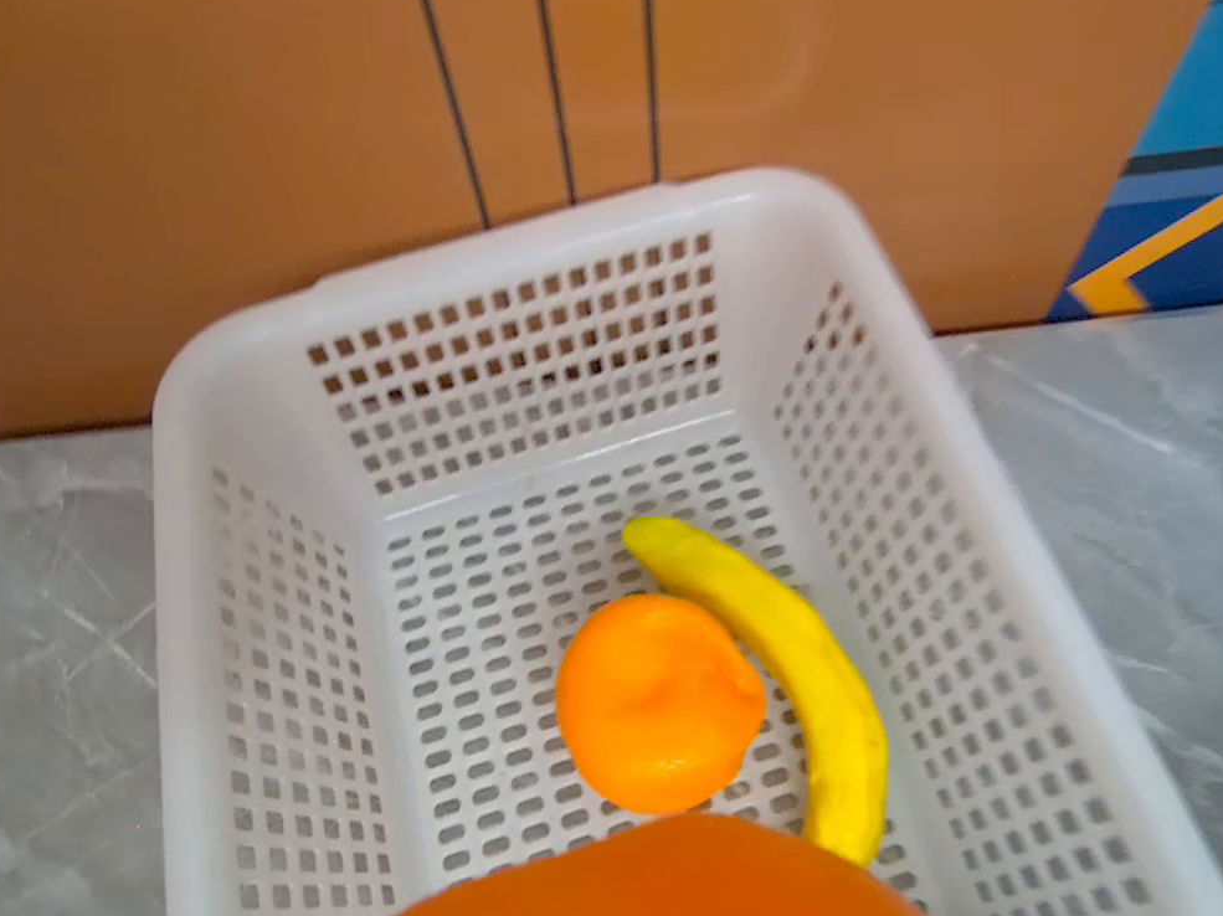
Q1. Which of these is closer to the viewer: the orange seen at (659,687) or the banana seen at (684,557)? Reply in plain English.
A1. For the orange seen at (659,687) versus the banana seen at (684,557), closer to the camera is the orange.

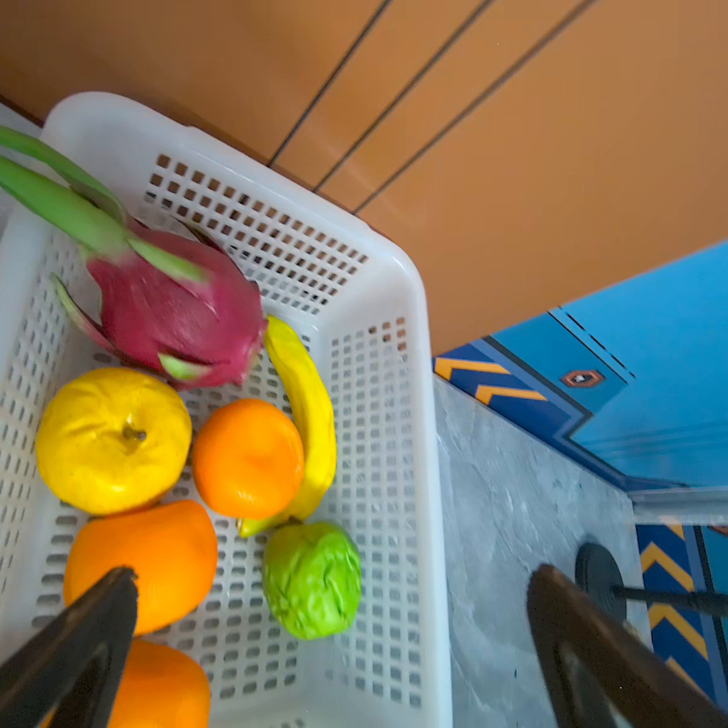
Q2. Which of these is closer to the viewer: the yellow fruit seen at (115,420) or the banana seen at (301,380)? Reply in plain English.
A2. For the yellow fruit seen at (115,420) versus the banana seen at (301,380), closer to the camera is the yellow fruit.

